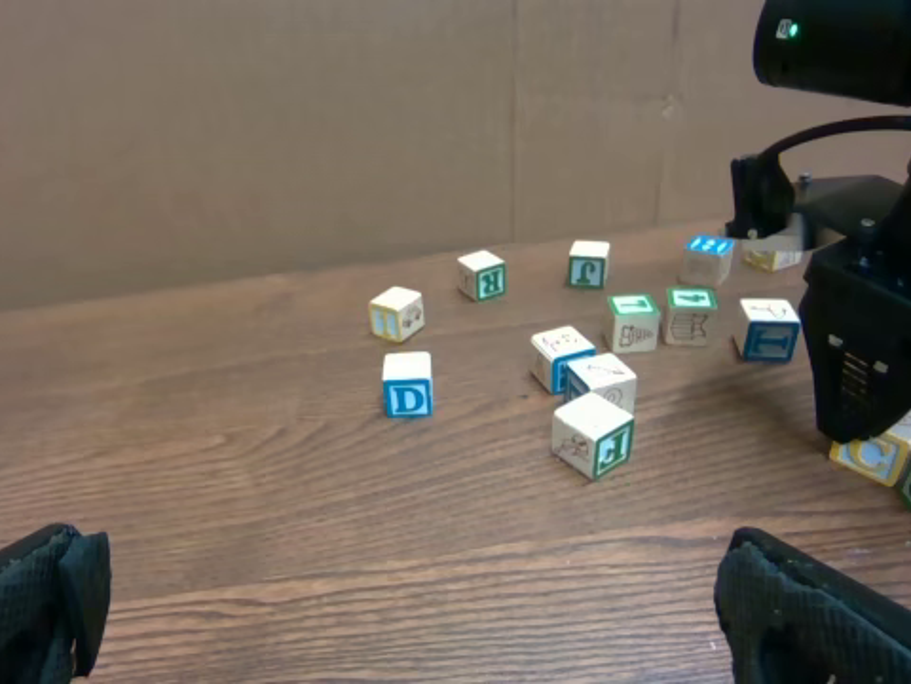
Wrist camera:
How far do the arm's fingertips sit from the letter cube at (591, 424)? Roughly is fine.
Around 10 inches to the letter cube at (591, 424).
